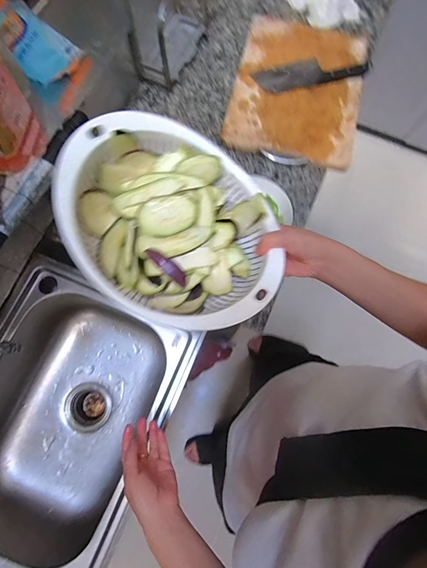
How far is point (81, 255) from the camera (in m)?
0.345
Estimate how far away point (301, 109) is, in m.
0.741
